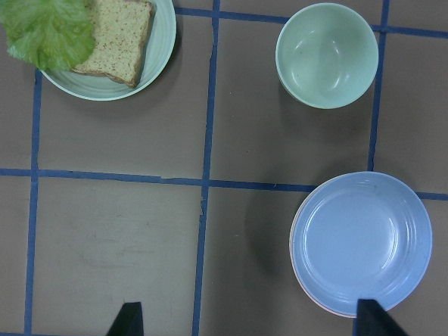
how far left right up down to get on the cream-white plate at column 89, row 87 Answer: 195 mm to the left, 152 mm up
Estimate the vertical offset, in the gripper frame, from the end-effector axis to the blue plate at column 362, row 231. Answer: 53 mm down
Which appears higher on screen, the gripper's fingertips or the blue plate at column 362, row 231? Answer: the blue plate at column 362, row 231
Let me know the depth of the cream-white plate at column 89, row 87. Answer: 485 mm
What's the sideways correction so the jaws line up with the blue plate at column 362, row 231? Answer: 194 mm to the right
